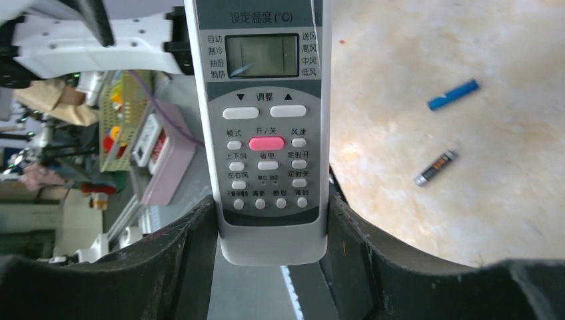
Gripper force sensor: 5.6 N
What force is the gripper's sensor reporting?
5.6 N
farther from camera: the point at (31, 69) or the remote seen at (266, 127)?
the point at (31, 69)
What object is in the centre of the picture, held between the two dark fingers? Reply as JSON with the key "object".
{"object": "remote control"}
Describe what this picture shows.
A gripper with dark fingers holds a white and grey air conditioner remote upright, with two small cylindrical objects on a pale surface to the right and a cluttered room with baskets to the left.
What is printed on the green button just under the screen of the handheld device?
There's no green button there; the coloured button below the screen is pink.
